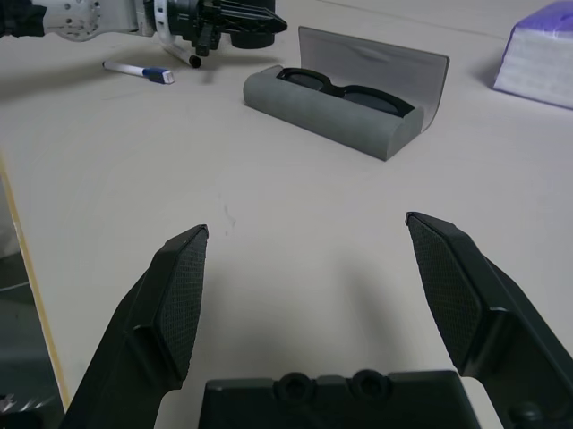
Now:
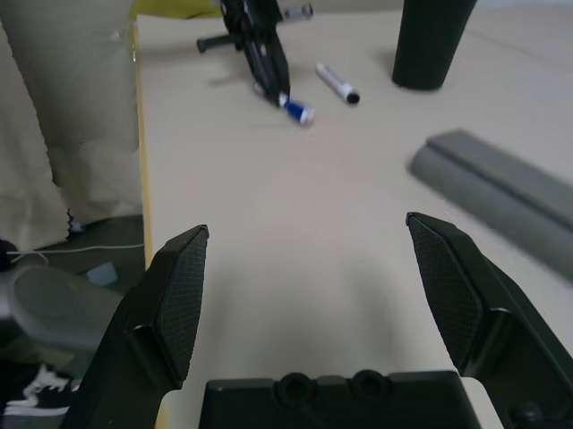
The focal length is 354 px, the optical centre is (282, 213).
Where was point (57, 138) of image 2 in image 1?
out of view
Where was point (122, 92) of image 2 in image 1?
out of view
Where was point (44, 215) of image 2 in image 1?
out of view
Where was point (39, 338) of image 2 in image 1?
out of view
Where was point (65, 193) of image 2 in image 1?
out of view
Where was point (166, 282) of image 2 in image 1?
on the gripper
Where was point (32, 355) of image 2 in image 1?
out of view
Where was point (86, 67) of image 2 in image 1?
out of view
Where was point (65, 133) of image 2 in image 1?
out of view
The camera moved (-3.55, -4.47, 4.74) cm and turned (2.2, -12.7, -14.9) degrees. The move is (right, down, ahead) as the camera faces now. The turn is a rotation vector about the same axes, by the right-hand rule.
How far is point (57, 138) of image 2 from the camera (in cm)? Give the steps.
Same point in image 1: out of view, so can't triangulate
Depth ≈ 100.3 cm
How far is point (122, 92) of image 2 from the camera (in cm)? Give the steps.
Same point in image 1: out of view, so can't triangulate
Depth ≈ 97.9 cm
